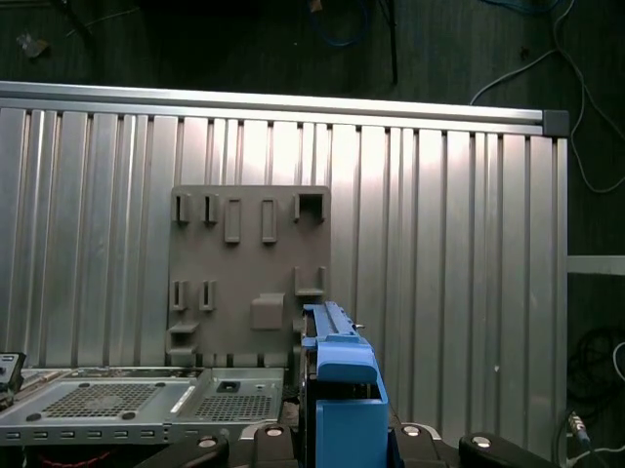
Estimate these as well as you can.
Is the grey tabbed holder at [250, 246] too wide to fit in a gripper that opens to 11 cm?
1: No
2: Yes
2: Yes
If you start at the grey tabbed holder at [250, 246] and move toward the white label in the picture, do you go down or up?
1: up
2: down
2: down
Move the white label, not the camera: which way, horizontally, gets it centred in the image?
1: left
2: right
2: right
